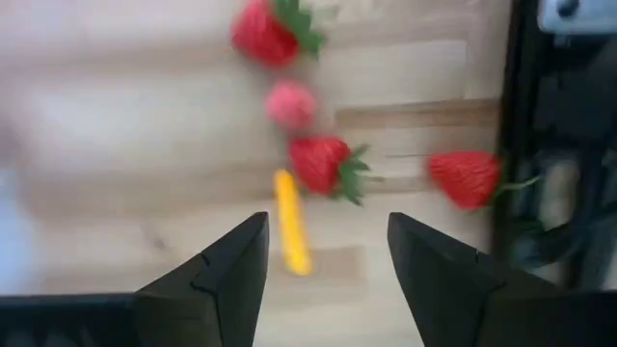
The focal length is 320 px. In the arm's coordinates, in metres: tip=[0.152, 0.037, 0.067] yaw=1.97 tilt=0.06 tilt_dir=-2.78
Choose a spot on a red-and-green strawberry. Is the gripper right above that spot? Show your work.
Red-and-green strawberry: pixel (273, 33)
Going straight down, the gripper lands at: (328, 177)
Offset right in the image ≈ -0.026 m
Offset up in the image ≈ 0.069 m
Image right, in the arm's axes = (cos(yaw), sin(yaw)) = (cos(1.97), sin(1.97)) = (-0.389, 0.921)
Image up, in the arm's axes = (-sin(yaw), cos(yaw)) = (-0.921, -0.389)
Move = offset right × image right + offset up × image up = -0.026 × (-0.389, 0.921) + 0.069 × (-0.921, -0.389) = (-0.053, -0.051) m
Goal = tip + move = (0.152, 0.037) + (-0.053, -0.051) = (0.099, -0.014) m
Length of the move = √((-0.053)² + (-0.051)²) = 0.074 m
Lined up (within 0.02 m)? 0.074 ≥ 0.02, so no
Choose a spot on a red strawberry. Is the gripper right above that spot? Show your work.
Red strawberry: pixel (466, 172)
Going straight down, the gripper lands at: (328, 177)
Offset right in the image ≈ 0.073 m
Offset up in the image ≈ 0.002 m
Image right, in the arm's axes = (cos(yaw), sin(yaw)) = (cos(1.97), sin(1.97)) = (-0.389, 0.921)
Image up, in the arm's axes = (-sin(yaw), cos(yaw)) = (-0.921, -0.389)
Move = offset right × image right + offset up × image up = 0.073 × (-0.389, 0.921) + 0.002 × (-0.921, -0.389) = (-0.030, 0.066) m
Goal = tip + move = (0.152, 0.037) + (-0.030, 0.066) = (0.122, 0.103) m
Length of the move = √((-0.030)² + 0.066²) = 0.072 m
Lined up (within 0.02 m)? 0.072 ≥ 0.02, so no
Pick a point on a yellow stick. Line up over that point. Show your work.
Yellow stick: pixel (299, 261)
Going straight down, the gripper lands at: (328, 177)
Offset right in the image ≈ -0.016 m
Offset up in the image ≈ -0.058 m
Image right, in the arm's axes = (cos(yaw), sin(yaw)) = (cos(1.97), sin(1.97)) = (-0.389, 0.921)
Image up, in the arm's axes = (-sin(yaw), cos(yaw)) = (-0.921, -0.389)
Move = offset right × image right + offset up × image up = -0.016 × (-0.389, 0.921) + (-0.058) × (-0.921, -0.389) = (0.060, 0.008) m
Goal = tip + move = (0.152, 0.037) + (0.060, 0.008) = (0.212, 0.045) m
Length of the move = √(0.060² + 0.008²) = 0.061 m
Lined up before the move (within 0.02 m)? 0.061 ≥ 0.02, so no
